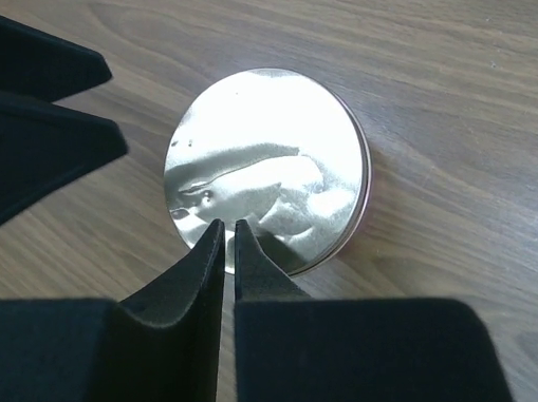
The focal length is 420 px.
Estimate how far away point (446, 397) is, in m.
0.030
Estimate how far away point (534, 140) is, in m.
0.182
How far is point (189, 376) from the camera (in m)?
0.068
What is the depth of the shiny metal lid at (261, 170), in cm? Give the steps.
True size ≈ 8.3 cm
Edges: (165, 167), (370, 174)
Size in pixels = √((370 - 165)² + (174 - 167)²) = 205 px
Distance = focal length · true size / size in pixels = 420 · 8.3 / 205 = 17.0 cm
